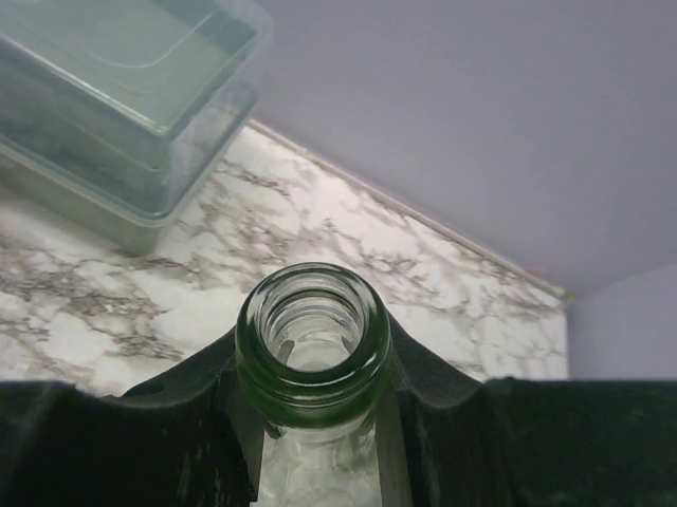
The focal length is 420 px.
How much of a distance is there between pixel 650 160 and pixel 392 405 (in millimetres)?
577

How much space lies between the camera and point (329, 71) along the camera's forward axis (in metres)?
0.501

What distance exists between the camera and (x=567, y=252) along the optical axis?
67.0cm

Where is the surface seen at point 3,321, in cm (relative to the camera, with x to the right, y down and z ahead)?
(-30.5, 5.9, 36.9)

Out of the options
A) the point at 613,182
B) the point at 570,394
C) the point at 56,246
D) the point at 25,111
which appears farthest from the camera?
the point at 613,182

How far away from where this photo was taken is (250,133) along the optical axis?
1.891 feet

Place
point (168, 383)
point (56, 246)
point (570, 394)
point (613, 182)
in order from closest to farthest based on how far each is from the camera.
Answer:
point (570, 394)
point (168, 383)
point (56, 246)
point (613, 182)

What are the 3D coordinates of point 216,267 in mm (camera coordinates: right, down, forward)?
(-144, 13, 477)

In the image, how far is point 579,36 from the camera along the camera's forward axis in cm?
40.7

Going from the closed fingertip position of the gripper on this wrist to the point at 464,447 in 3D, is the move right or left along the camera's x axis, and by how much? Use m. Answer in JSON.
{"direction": "right", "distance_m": 0.019}

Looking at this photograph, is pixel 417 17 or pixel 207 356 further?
pixel 417 17

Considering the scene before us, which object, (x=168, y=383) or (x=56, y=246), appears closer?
(x=168, y=383)

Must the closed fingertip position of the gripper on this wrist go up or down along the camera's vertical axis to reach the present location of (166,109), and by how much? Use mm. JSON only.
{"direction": "up", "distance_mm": 126}

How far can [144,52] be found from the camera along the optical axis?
0.989 ft

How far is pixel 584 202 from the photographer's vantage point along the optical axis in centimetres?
57.5

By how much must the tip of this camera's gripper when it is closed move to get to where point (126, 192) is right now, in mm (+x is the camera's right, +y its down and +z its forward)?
(-175, -73, 197)

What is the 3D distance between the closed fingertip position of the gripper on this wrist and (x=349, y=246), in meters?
0.427

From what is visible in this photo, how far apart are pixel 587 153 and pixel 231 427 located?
56.5 cm

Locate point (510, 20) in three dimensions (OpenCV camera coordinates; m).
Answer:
(0.168, -0.236, 0.409)

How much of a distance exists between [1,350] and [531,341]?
67.5cm

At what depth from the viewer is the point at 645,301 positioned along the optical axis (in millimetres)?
645

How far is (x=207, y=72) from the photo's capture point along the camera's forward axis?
0.328 m

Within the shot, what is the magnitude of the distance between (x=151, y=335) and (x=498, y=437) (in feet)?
1.447

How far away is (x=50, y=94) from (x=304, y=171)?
0.341m

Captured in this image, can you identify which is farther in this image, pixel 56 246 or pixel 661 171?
pixel 661 171

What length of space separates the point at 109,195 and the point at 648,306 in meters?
0.744

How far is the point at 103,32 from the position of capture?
0.952ft
